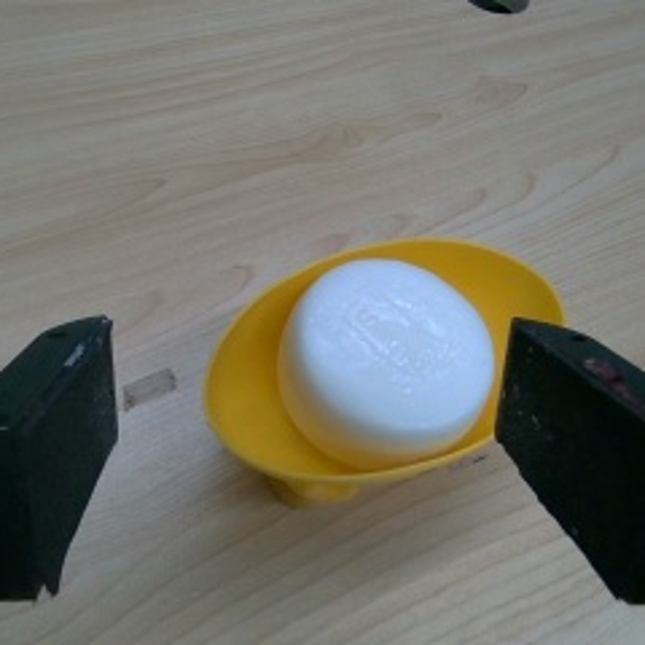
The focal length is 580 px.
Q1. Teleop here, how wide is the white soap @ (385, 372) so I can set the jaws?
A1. 62 millimetres.

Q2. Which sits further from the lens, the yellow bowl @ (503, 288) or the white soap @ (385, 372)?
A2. The yellow bowl.

